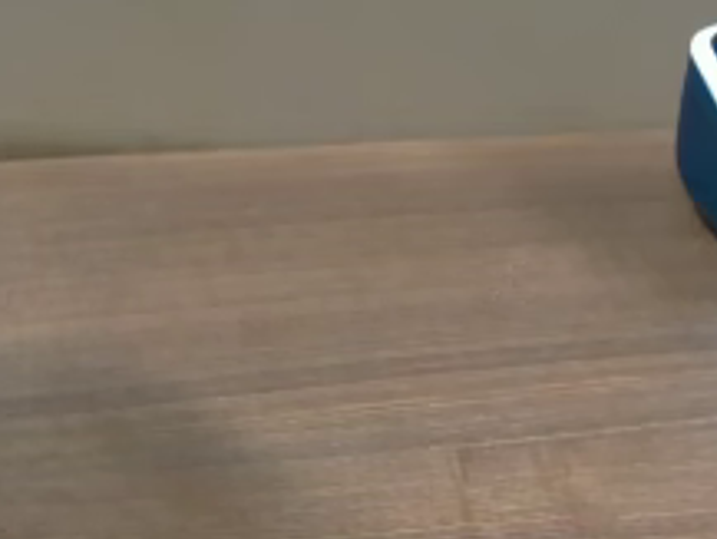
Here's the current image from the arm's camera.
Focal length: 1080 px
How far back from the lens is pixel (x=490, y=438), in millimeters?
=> Approx. 390 millimeters
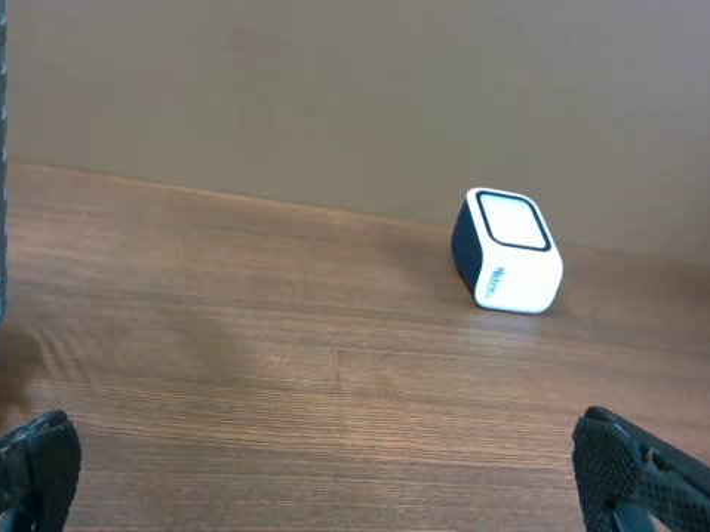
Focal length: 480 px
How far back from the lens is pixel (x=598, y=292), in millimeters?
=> Approx. 589 millimeters
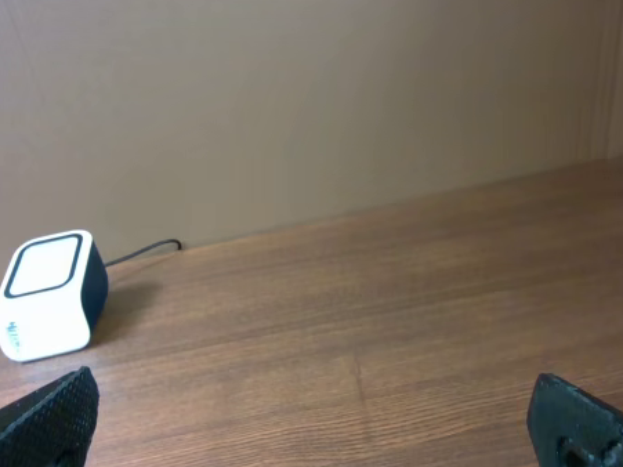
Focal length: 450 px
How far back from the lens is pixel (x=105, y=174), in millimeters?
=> Approx. 575 millimeters
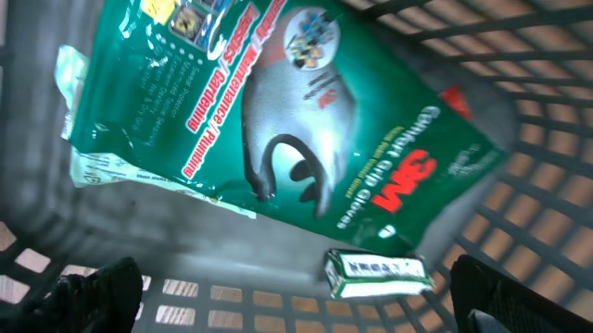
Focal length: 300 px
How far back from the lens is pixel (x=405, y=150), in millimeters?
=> Approx. 228 millimeters
